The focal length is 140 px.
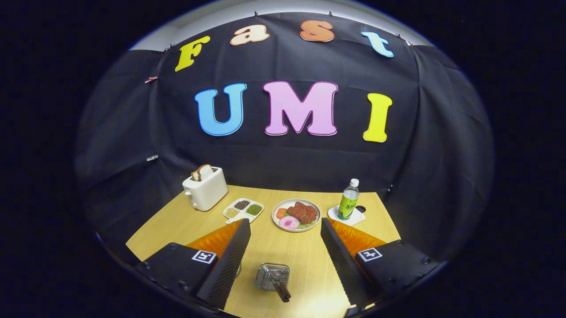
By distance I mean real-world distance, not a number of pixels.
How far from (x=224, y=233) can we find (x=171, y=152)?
108.7 cm

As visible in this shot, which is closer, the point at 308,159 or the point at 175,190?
the point at 308,159

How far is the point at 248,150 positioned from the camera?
0.762m

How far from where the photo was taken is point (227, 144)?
2.491 ft

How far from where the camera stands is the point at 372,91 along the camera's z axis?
0.541 m

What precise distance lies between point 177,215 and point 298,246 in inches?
23.22

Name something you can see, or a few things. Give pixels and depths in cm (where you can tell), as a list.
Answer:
- white toaster (205, 190): 57.6 cm
- green bottle (349, 201): 44.5 cm
- wooden table (185, 225): 47.5 cm
- white coaster (356, 219): 49.5 cm
- round plate (281, 224): 51.3 cm
- dark handle (282, 292)

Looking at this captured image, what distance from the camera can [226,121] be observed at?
70.0cm

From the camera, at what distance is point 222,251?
78 millimetres

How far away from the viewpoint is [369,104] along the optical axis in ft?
1.893

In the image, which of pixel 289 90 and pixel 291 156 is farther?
pixel 291 156

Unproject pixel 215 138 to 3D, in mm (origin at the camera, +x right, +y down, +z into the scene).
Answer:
(-411, -178, 752)

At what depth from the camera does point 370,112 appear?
1.948ft

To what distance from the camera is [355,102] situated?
23.00 inches

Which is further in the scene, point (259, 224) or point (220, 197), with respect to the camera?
point (220, 197)

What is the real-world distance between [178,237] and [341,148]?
35.30 inches

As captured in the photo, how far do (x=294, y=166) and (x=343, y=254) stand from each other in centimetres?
69.4

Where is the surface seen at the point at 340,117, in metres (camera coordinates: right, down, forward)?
(0.260, -0.263, 0.629)
